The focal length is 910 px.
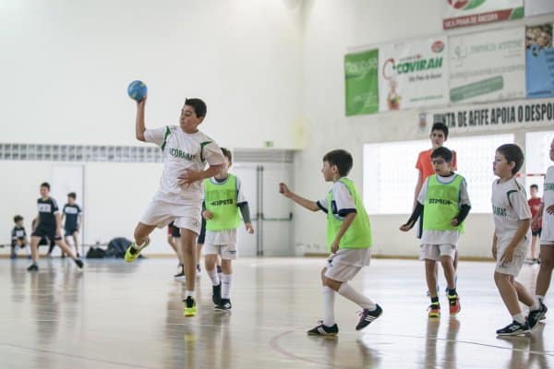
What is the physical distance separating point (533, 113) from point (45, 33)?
14.9m

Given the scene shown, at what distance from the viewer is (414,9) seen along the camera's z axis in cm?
2758

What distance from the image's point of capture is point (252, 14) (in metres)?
31.0

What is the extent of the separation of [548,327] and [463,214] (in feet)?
6.06

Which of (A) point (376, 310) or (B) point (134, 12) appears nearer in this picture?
(A) point (376, 310)

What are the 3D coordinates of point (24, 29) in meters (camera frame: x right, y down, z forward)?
(-7.82, -4.79, 28.22)

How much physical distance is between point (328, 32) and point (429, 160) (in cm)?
1917

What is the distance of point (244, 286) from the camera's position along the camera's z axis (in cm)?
1441

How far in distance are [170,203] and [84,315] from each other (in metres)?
1.43

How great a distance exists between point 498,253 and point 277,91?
2378 centimetres

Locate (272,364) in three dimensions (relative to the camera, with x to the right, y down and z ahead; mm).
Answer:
(-27, 1189, 6000)

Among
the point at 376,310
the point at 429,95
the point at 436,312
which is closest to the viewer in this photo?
the point at 376,310

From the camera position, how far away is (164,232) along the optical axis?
98.4ft

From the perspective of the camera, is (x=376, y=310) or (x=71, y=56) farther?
(x=71, y=56)

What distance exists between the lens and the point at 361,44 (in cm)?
2920

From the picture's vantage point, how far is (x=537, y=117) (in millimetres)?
24391

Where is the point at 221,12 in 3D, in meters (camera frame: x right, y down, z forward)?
(-1.87, -5.77, 30.55)

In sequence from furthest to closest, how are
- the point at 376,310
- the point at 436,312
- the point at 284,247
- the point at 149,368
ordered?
the point at 284,247, the point at 436,312, the point at 376,310, the point at 149,368

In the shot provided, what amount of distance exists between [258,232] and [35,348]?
82.9ft

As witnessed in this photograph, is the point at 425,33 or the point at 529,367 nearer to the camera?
the point at 529,367

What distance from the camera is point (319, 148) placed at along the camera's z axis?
101 ft

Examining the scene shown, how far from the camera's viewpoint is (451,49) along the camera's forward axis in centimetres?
2667

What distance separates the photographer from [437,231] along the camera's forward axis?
976cm
